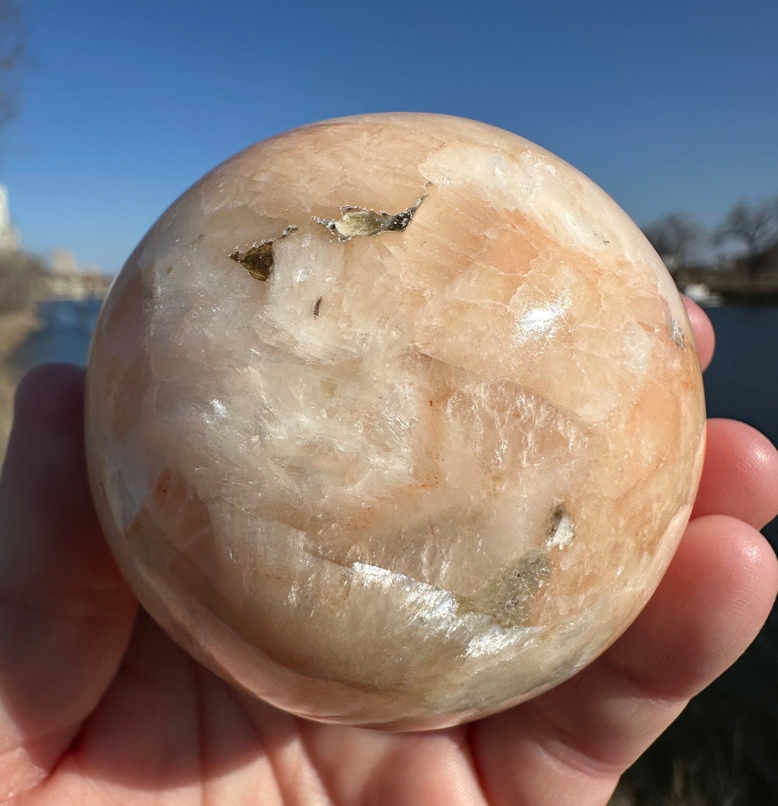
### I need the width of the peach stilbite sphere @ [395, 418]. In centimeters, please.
6.9 cm

